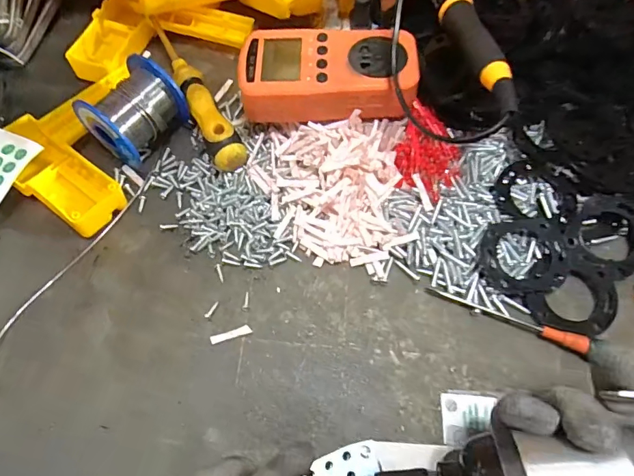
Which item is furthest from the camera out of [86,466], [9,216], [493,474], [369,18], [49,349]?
[369,18]

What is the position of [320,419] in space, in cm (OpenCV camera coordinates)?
(0.2, 11.3, 27.3)

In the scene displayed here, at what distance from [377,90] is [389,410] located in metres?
0.213

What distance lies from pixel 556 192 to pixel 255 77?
23.5 centimetres

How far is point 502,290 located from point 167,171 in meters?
0.267

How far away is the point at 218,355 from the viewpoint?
0.288m

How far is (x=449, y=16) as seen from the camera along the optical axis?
0.329 m

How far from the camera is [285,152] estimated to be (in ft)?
1.124

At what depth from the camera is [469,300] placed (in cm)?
30.2

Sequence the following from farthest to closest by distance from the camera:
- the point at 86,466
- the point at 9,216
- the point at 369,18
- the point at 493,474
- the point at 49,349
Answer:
the point at 369,18, the point at 9,216, the point at 49,349, the point at 86,466, the point at 493,474

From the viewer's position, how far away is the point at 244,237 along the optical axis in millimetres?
324

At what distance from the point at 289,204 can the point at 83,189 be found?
16.7 cm

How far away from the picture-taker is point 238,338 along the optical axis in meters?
0.293

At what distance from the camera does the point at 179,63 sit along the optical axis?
37.0 cm

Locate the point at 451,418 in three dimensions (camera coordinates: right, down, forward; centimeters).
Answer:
(8.2, 11.0, 27.2)

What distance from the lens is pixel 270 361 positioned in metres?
0.288

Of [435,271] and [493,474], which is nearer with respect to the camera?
[493,474]

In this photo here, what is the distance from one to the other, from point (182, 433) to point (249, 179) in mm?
184

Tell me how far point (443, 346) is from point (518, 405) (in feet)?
0.296

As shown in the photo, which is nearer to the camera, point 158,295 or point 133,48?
point 158,295

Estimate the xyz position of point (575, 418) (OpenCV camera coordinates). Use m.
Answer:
(0.103, 0.072, 0.179)

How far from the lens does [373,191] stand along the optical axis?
1.062 feet

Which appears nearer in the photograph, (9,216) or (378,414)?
(378,414)
